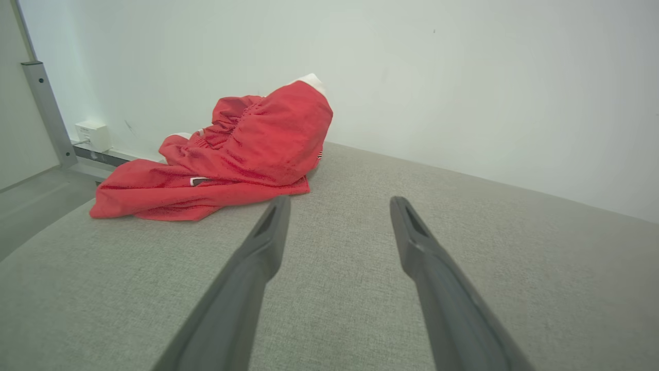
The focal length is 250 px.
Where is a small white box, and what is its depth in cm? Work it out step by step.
Location: (92, 135)
Edge pixels: (90, 120), (97, 151)
Apparent span = √((97 − 90)² + (151 − 120)²) = 32 px
True span ≈ 10.4 cm
Distance from the camera = focal length × true span / apparent span = 250 × 10.4 / 32 = 81.2 cm
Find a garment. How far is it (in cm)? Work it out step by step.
Location: (231, 155)
Edge pixels: (96, 191), (328, 128)
Apparent span = √((328 − 96)² + (191 − 128)²) = 240 px
True span ≈ 26.5 cm
Distance from the camera = focal length × true span / apparent span = 250 × 26.5 / 240 = 27.6 cm
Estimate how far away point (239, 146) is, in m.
0.289
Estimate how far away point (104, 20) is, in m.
0.658
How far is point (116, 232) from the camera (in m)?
0.243
